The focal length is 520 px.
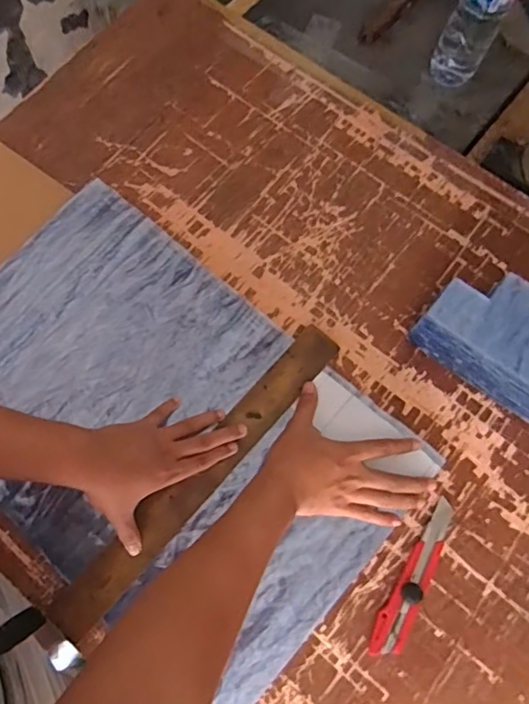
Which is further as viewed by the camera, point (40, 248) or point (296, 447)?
point (40, 248)

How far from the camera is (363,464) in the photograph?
578mm

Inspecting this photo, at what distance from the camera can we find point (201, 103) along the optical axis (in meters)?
0.754

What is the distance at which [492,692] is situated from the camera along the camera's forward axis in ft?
1.791

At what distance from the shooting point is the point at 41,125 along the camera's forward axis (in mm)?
716

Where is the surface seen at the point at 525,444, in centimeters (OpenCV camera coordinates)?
(29.9, 10.7, 62.9)

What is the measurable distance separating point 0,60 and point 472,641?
1.292 m

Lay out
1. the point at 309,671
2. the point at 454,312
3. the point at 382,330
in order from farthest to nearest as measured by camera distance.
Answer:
the point at 382,330 → the point at 454,312 → the point at 309,671

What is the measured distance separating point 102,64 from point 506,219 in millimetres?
616

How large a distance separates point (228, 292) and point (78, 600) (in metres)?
0.395

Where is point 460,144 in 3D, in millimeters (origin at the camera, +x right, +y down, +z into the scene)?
(287, -307, 802)

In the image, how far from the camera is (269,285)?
2.210ft

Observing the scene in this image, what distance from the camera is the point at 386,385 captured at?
640 mm

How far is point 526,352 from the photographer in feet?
1.946

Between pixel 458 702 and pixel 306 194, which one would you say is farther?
pixel 306 194

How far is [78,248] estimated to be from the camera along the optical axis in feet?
2.170

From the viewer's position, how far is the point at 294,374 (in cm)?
62.7

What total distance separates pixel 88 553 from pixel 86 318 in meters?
0.278

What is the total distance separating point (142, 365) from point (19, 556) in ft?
0.837

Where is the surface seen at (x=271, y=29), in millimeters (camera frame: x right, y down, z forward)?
(9, -512, 838)

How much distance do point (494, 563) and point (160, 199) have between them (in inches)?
23.55

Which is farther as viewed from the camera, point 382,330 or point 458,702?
point 382,330

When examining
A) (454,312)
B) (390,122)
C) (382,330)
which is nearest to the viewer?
(454,312)
